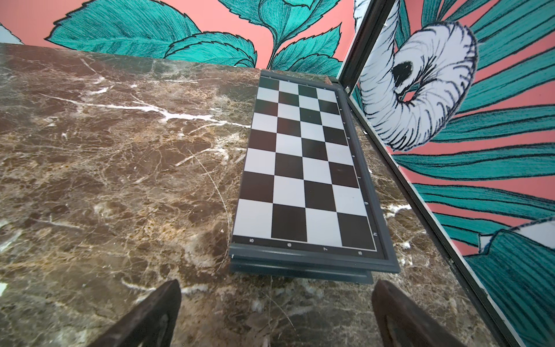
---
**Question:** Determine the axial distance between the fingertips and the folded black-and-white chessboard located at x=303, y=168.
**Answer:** 10.9 cm

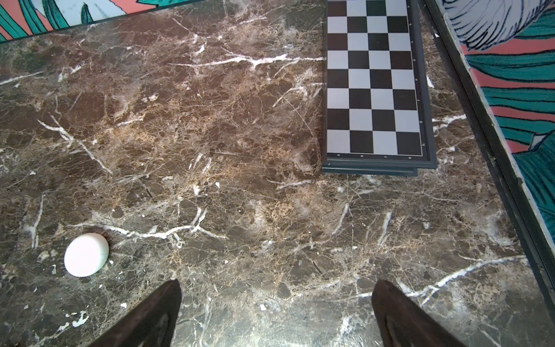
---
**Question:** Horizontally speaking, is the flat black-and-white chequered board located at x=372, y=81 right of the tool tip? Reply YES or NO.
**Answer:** YES

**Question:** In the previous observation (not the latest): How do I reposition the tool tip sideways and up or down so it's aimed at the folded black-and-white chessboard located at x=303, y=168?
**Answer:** right by 2.9 cm, up by 1.2 cm

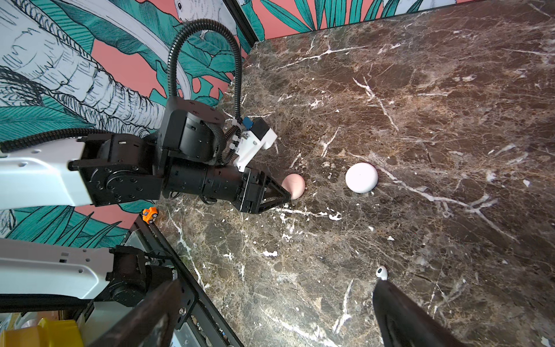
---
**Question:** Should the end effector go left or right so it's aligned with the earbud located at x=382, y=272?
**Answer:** right

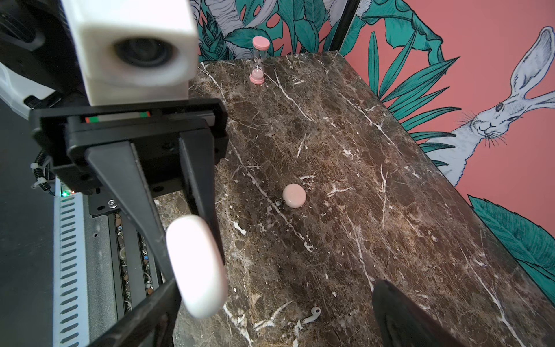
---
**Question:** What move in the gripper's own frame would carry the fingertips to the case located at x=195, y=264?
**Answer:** left by 3.6 cm, up by 1.4 cm, forward by 0.3 cm

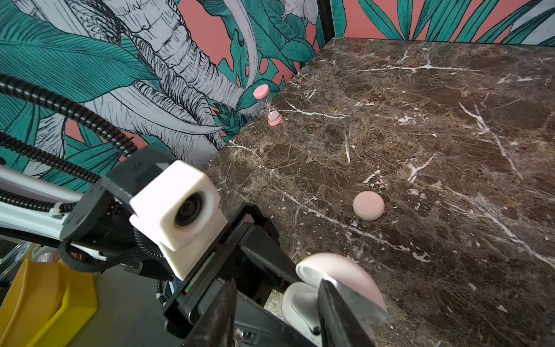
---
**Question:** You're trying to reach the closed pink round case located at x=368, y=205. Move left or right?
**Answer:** right

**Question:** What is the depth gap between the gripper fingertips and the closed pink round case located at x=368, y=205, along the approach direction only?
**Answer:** 21.3 cm

